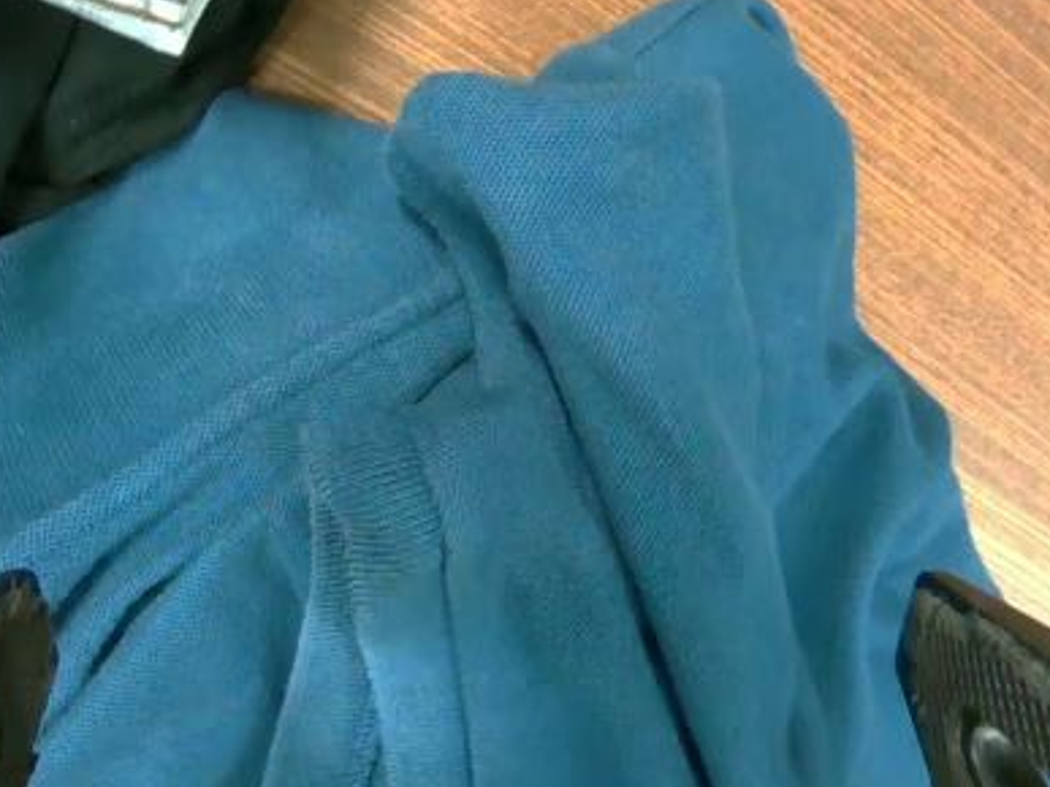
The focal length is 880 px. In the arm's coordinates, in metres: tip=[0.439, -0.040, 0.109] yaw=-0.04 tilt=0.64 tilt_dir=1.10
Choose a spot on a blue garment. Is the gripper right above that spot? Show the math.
Blue garment: pixel (424, 421)
Spot straight below the gripper: (367, 536)
Offset right in the image ≈ 0.012 m
Offset up in the image ≈ 0.021 m
Image right, in the arm's axes = (cos(yaw), sin(yaw)) = (cos(-0.04), sin(-0.04)) = (0.999, -0.040)
Image up, in the arm's axes = (-sin(yaw), cos(yaw)) = (0.040, 0.999)
Move = offset right · image right + offset up · image up = 0.012 · (0.999, -0.040) + 0.021 · (0.040, 0.999) = (0.013, 0.020) m
Goal = tip + move = (0.439, -0.040) + (0.013, 0.020) = (0.452, -0.020) m
Distance to move = √(0.013² + 0.020²) = 0.024 m
Lined up (within 0.02 m)? 0.024 ≥ 0.02, so no
